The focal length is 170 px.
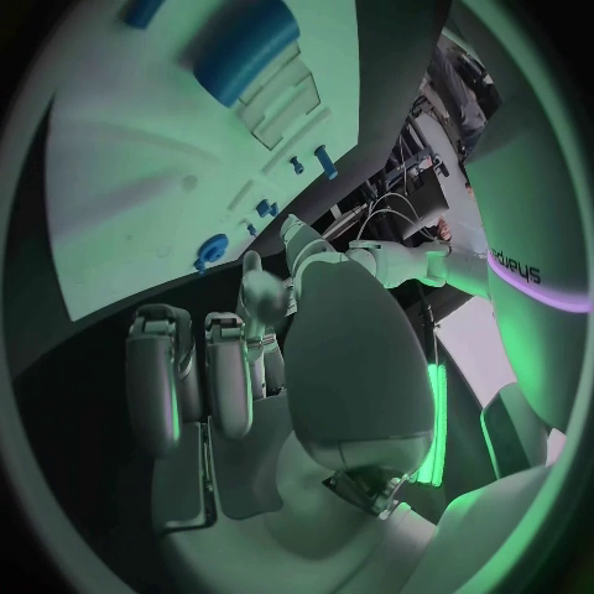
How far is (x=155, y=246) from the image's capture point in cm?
17.0

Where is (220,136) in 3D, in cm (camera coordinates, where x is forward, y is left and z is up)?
(11.7, 6.6, 11.8)

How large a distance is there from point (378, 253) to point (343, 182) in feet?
0.714

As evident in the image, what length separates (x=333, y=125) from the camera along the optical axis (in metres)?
0.186

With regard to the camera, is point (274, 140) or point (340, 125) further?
point (340, 125)

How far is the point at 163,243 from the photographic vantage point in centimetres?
17.9

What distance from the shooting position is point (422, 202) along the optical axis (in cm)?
103.7

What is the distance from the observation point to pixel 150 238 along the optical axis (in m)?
0.151

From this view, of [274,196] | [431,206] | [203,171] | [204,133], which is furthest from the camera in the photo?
[431,206]

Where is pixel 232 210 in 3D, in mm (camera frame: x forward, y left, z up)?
(239, 96, 108)

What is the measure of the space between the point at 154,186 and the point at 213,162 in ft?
0.203

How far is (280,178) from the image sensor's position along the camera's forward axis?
0.239m

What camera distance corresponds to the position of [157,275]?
223mm

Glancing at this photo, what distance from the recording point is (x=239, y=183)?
0.641 feet

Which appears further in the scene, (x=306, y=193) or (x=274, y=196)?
(x=306, y=193)

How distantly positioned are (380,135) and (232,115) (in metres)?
0.372

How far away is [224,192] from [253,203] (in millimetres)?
71

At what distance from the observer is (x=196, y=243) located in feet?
0.795

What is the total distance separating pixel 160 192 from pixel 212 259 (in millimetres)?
172

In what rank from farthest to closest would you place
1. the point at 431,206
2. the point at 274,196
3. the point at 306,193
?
the point at 431,206
the point at 306,193
the point at 274,196

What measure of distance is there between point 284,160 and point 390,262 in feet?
1.127

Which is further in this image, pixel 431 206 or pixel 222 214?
pixel 431 206

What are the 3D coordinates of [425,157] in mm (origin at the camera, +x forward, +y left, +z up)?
(887, -1043, 880)
